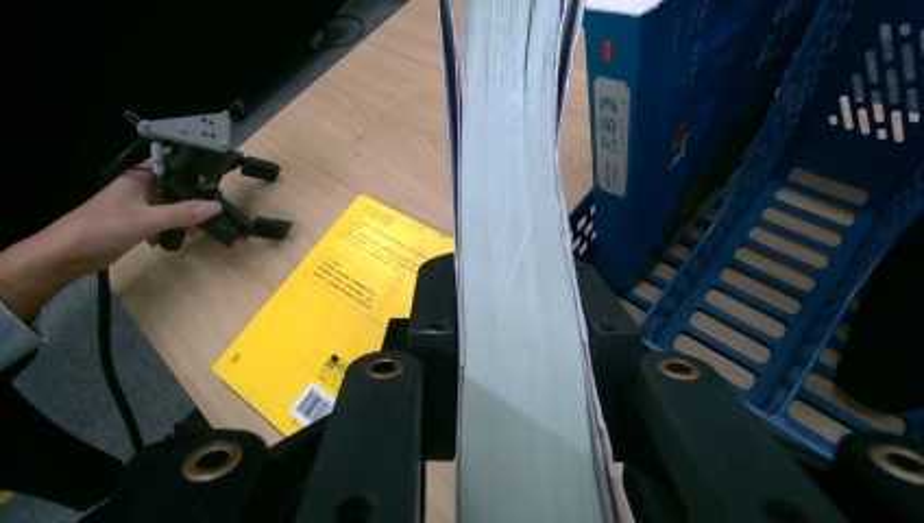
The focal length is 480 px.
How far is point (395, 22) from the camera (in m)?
0.684
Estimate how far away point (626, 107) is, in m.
0.234
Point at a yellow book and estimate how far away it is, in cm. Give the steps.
Position in the image: (319, 323)
Edges: (255, 407), (413, 220)
Size in the image = sqrt((413 - 255)**2 + (407 - 220)**2) = 245 px
Actual size ~ 21.7 cm
Distance = focal length * actual size / size in the image = 480 * 21.7 / 245 = 42.5 cm
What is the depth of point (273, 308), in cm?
44.9
